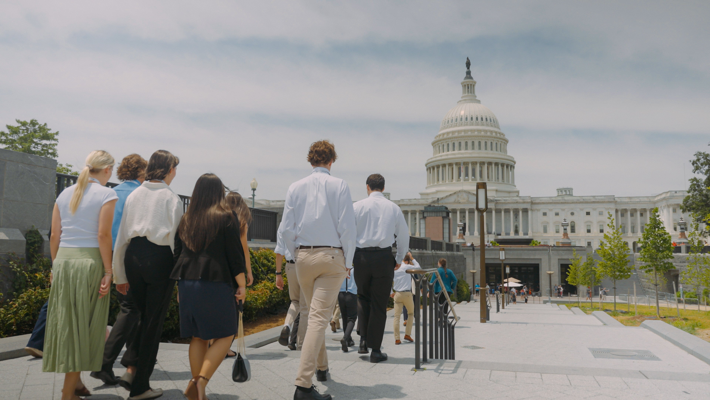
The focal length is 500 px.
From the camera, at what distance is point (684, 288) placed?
154 feet

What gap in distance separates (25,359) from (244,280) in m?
3.54

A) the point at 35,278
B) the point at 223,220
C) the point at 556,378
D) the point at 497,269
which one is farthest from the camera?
the point at 497,269

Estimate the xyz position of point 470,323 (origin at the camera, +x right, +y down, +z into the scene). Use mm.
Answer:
(3180, 3394, 13805)

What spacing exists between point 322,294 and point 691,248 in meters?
21.8

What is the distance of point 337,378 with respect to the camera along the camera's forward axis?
5520mm

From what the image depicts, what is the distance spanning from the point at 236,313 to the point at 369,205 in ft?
7.42

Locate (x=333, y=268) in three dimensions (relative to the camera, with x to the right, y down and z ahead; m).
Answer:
(-0.21, 0.65, 4.79)

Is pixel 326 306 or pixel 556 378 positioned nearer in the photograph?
pixel 326 306

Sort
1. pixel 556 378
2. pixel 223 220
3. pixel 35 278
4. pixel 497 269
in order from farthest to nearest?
pixel 497 269 > pixel 35 278 > pixel 556 378 > pixel 223 220

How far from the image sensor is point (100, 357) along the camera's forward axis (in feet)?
14.7

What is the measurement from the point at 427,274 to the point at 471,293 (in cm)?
3422

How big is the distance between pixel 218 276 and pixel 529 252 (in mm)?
65196

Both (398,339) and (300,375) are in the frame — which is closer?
(300,375)

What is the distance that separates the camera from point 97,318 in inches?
177

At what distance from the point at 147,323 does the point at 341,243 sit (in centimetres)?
192

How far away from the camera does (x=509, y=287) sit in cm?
4778

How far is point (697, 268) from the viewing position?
90.3 ft

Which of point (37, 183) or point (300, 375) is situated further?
point (37, 183)

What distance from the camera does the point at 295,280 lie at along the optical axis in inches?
282

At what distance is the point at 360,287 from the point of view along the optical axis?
6406mm

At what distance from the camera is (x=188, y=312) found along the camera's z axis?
4.29 m

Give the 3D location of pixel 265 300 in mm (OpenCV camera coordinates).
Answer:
(-1964, 2208, 11016)
